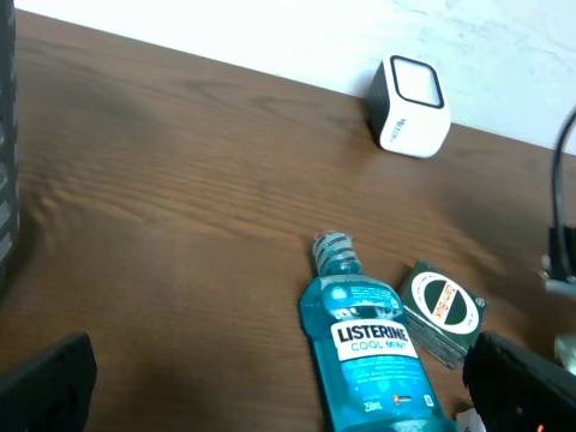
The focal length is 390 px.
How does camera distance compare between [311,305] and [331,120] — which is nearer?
[311,305]

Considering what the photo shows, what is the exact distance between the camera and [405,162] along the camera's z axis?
50.2 centimetres

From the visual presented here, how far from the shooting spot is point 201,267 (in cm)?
28.7

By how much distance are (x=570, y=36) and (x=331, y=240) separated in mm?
542

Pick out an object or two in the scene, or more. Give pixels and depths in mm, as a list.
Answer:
- white scanner (408,106): 475 mm
- teal Listerine bottle (366,348): 238 mm
- round white label (442,315): 293 mm

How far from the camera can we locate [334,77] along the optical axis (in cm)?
59.3

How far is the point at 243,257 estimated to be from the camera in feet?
1.006

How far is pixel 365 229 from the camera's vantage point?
1.245 feet

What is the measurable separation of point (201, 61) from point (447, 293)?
43.9 cm

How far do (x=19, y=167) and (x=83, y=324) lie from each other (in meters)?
0.157

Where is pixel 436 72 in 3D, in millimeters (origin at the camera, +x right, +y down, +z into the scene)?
(200, -194, 530)

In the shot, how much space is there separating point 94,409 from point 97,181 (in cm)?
18.5

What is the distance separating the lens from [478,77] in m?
0.608

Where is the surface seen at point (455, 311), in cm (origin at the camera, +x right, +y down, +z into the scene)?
(12.7, 7.3, 29.9)

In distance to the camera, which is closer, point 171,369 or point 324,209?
point 171,369

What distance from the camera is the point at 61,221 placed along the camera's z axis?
27.9cm

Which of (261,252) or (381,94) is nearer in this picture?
(261,252)

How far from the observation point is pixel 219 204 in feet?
1.124
